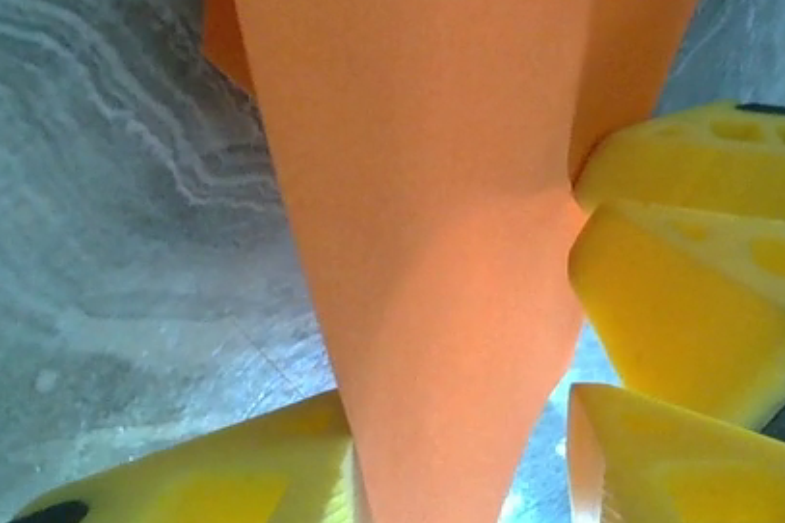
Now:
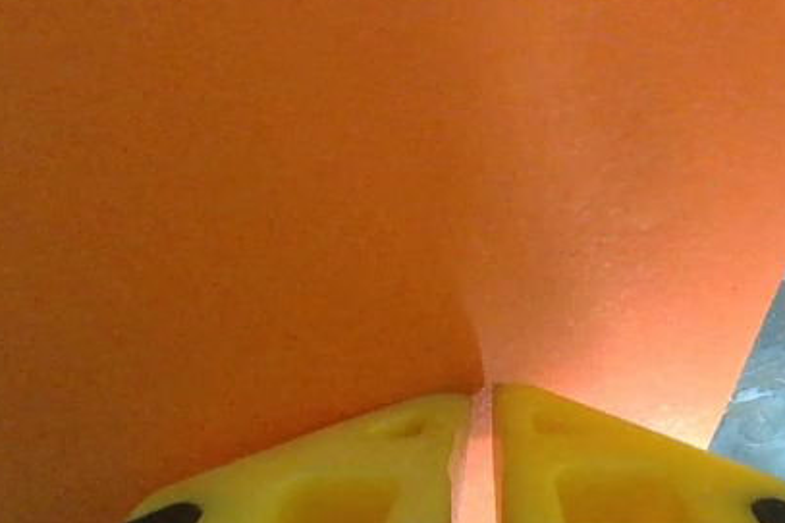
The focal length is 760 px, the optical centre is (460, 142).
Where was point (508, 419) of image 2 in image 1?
moved
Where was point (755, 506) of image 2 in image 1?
on the gripper
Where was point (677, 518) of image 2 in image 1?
on the gripper
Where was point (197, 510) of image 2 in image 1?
on the gripper
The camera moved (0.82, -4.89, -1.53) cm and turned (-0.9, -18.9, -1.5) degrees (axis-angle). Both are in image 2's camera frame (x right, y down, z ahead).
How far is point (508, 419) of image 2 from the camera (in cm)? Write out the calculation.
Same point in image 1: it moved, so can't triangulate
Depth by eye ≈ 7.8 cm
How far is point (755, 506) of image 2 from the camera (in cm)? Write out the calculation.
Same point in image 1: it moves with the camera, so can't triangulate
Depth by eye ≈ 6.1 cm
